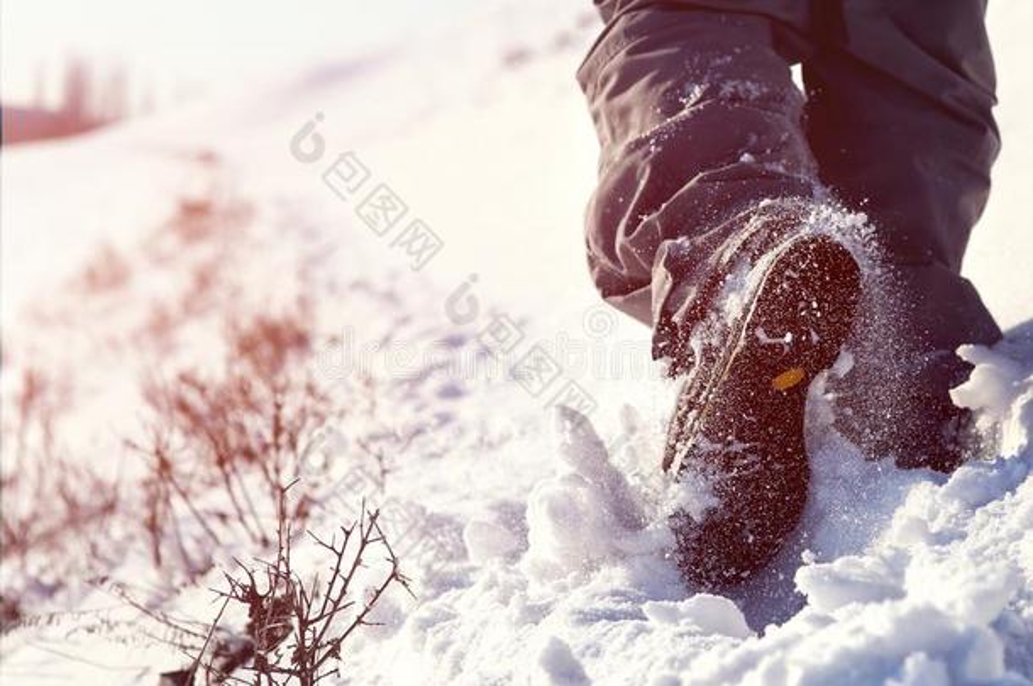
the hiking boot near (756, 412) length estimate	0.28 metres
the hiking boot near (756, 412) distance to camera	1.12 metres
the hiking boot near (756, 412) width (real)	0.10 metres
